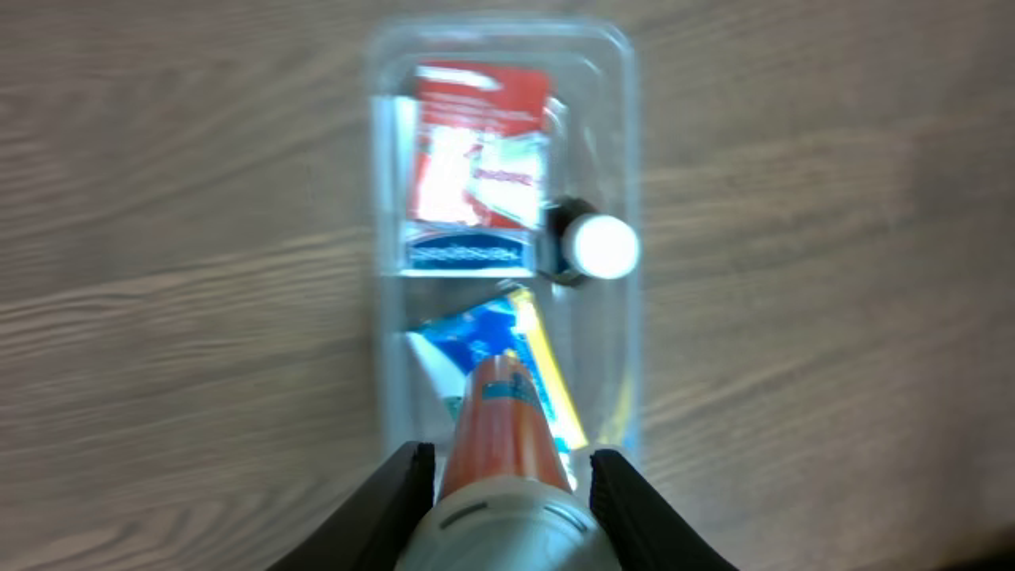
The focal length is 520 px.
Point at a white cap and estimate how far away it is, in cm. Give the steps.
Position in the image: (600, 238)
Edge pixels: (601, 214), (601, 278)
Apparent span = 278 - 214 = 64 px
Actual span ≈ 3.0 cm
Distance = focal length * actual span / apparent span = 520 * 3.0 / 64 = 24.4 cm
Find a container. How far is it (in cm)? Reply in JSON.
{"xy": [579, 49], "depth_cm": 35.0}
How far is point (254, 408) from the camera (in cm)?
35.0
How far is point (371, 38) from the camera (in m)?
0.334
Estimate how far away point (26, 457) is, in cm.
33.6
